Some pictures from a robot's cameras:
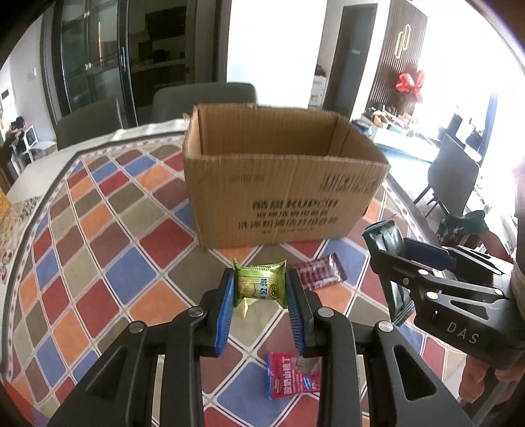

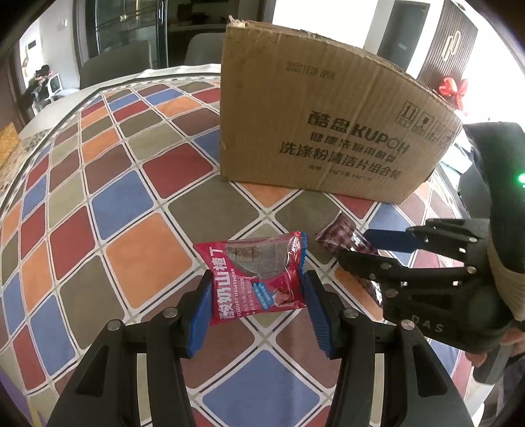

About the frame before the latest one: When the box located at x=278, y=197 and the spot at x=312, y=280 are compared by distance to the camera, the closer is the box located at x=278, y=197.
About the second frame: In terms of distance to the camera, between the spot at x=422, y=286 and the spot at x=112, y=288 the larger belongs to the spot at x=112, y=288.
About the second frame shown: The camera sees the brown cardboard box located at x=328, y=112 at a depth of 12.6 cm.
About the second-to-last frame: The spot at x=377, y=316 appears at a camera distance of 22.5 cm.
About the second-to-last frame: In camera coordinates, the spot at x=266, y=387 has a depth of 16.7 cm.
